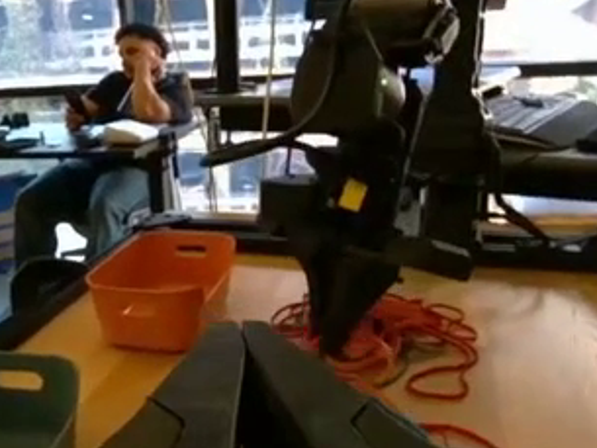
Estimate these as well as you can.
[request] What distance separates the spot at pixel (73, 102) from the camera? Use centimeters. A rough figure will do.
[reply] Approx. 257 cm
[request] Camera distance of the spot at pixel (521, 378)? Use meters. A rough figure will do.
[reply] Approx. 0.48 m
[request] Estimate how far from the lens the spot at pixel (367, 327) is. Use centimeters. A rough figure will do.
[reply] Approx. 53 cm
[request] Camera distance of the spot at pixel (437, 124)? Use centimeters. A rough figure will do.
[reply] Approx. 68 cm
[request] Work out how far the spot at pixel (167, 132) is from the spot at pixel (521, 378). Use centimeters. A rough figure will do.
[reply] Approx. 171 cm
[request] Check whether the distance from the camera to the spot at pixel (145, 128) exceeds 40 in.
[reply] Yes
